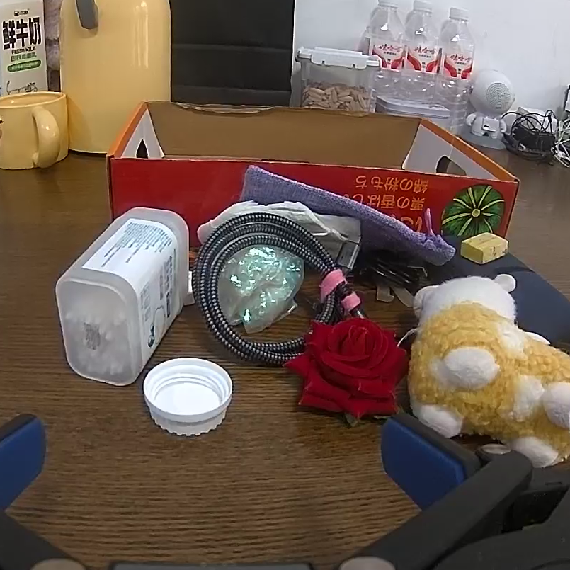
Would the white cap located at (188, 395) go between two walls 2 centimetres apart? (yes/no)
No
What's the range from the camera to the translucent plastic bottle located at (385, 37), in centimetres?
75.3 centimetres
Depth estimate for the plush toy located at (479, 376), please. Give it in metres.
0.206 metres
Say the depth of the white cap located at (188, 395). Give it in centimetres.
24.0 centimetres
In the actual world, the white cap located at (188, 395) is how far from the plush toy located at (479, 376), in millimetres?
131 millimetres
